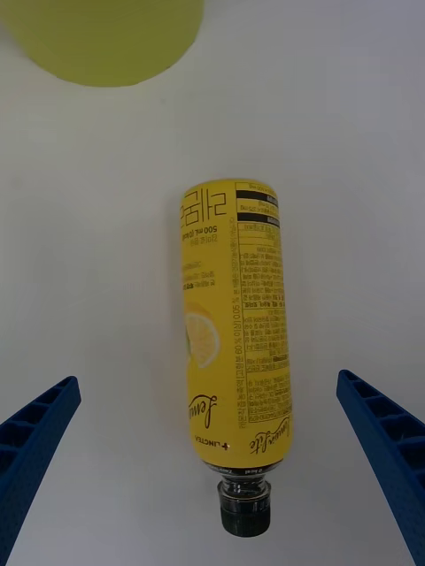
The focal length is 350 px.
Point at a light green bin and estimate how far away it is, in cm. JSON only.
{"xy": [106, 40], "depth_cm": 22.3}
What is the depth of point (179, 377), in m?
0.244
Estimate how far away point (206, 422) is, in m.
0.193
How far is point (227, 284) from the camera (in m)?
0.194
